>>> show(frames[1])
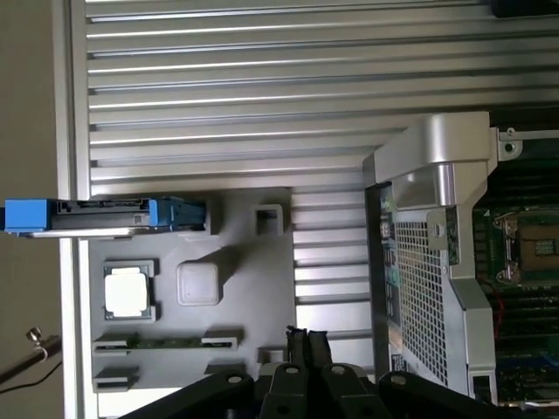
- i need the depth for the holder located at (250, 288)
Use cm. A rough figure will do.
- around 36 centimetres
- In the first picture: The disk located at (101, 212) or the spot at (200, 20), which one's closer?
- the disk located at (101, 212)
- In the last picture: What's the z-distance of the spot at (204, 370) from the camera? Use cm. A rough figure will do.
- around 36 centimetres
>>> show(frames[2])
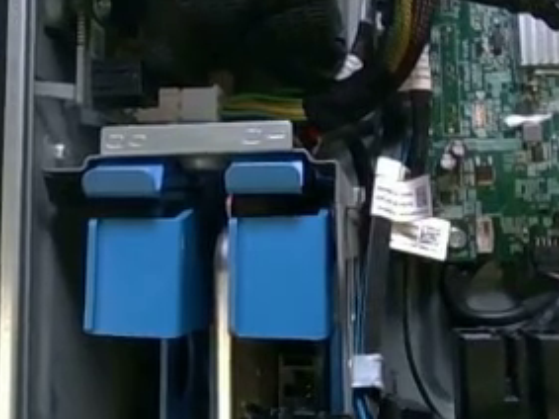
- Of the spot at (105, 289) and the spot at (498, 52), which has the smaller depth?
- the spot at (105, 289)
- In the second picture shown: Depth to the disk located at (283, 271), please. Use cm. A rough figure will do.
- around 17 centimetres
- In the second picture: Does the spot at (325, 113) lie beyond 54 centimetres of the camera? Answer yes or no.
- no
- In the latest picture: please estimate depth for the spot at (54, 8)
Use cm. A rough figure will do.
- around 18 centimetres
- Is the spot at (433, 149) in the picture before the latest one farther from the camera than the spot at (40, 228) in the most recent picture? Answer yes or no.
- yes
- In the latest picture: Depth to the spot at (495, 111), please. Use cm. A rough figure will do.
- around 30 centimetres
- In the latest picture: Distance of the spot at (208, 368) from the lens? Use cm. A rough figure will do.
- around 19 centimetres
